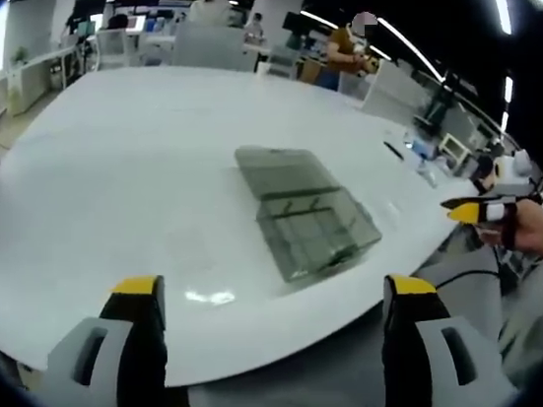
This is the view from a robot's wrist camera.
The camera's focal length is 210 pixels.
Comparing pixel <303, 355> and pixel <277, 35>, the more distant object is pixel <277, 35>.
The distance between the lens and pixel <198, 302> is 0.21 meters.
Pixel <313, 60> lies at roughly 3.43 meters from the camera.
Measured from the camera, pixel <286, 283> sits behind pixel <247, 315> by 0.04 meters.
